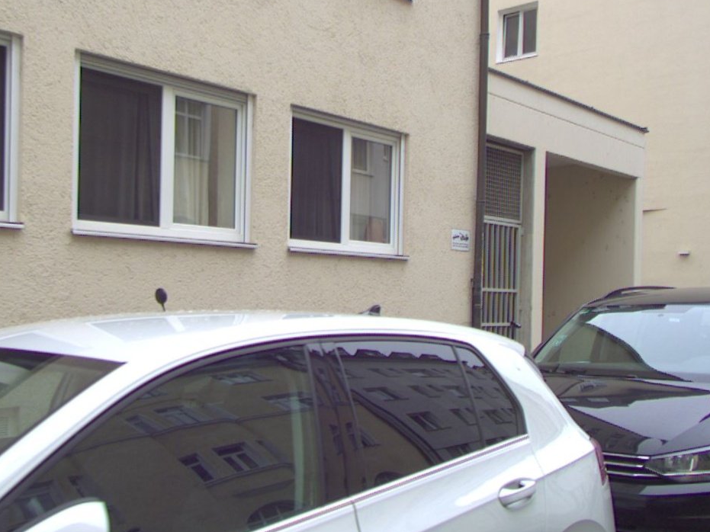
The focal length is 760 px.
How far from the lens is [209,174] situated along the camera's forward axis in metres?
7.11

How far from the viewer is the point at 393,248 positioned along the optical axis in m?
8.54

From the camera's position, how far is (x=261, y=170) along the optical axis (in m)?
6.92

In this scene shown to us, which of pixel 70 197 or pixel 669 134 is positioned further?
pixel 669 134

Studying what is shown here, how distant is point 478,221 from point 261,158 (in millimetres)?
3549

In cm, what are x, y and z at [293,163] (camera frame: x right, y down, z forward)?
(-62, -97, 751)

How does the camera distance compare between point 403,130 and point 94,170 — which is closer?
point 94,170

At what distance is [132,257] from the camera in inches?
231

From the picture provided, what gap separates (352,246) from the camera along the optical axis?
26.3 ft

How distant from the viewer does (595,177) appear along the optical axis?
547 inches

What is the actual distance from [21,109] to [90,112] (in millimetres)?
761

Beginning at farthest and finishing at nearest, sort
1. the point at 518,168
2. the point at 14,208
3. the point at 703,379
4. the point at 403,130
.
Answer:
the point at 518,168, the point at 403,130, the point at 14,208, the point at 703,379

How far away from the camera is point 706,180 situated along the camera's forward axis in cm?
1817

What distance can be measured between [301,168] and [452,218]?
91.8 inches

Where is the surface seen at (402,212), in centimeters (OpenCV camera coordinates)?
(49, -57, 860)

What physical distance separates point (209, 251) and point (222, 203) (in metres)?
0.82

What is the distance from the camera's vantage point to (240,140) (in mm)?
6880

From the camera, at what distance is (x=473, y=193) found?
9.51 m

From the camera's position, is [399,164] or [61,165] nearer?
[61,165]

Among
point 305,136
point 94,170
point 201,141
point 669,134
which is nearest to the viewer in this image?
point 94,170

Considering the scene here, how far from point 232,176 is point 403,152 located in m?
2.28

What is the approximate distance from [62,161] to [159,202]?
998mm

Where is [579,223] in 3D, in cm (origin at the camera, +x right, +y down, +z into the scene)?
(385, -70, 1404)
